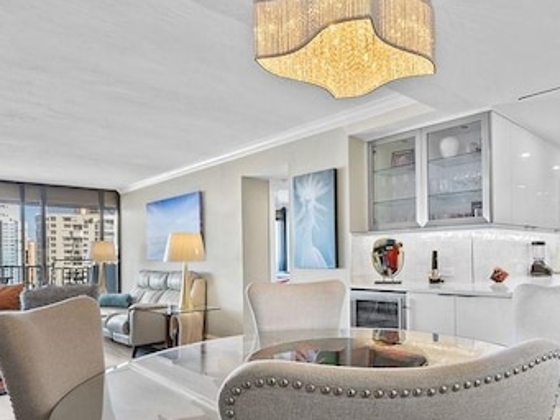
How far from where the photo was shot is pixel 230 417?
1.72ft

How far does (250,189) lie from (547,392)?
5.22m

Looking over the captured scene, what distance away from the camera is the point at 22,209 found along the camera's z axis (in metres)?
8.31

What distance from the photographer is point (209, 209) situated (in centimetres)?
621

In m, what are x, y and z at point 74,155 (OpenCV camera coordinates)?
(-2.41, -0.63, 6.02)

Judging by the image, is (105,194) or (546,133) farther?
(105,194)

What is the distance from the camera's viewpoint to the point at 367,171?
13.5ft

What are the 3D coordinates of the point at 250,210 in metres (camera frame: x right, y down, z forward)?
(-0.31, 0.04, 5.70)

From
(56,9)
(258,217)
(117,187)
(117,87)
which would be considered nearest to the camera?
(56,9)

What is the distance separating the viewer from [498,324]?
8.78 feet

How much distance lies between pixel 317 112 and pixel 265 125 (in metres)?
0.68

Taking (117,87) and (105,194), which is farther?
(105,194)

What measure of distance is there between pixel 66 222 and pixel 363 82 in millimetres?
7973

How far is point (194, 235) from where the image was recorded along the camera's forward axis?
5.32m

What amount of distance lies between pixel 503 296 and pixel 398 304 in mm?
861

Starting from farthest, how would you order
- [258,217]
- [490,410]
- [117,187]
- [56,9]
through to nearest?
1. [117,187]
2. [258,217]
3. [56,9]
4. [490,410]

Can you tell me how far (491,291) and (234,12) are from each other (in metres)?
2.33

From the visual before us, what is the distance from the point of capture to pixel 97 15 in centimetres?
258

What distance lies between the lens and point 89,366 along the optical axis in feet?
5.44

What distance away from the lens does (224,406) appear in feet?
1.72

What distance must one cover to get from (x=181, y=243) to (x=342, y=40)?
389 cm

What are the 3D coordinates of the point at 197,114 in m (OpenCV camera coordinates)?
(-0.67, -0.83, 4.18)

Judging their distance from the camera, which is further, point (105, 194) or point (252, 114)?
point (105, 194)
